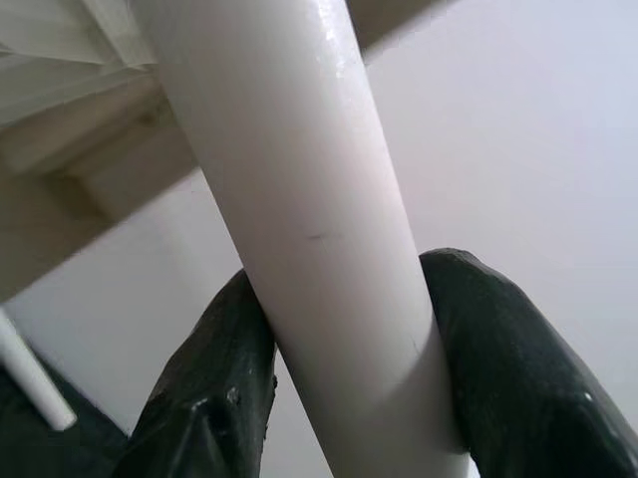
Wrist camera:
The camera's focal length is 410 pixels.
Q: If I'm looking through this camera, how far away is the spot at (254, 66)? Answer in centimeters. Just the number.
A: 5.9
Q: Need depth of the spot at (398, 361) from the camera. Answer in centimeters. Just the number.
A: 7.0
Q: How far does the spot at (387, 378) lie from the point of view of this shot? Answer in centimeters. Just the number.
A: 7.0
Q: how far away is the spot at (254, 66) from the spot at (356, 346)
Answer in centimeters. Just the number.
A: 4.8
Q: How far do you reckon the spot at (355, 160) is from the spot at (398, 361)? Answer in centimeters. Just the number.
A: 3.5
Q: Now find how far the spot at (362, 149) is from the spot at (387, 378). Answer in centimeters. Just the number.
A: 3.9
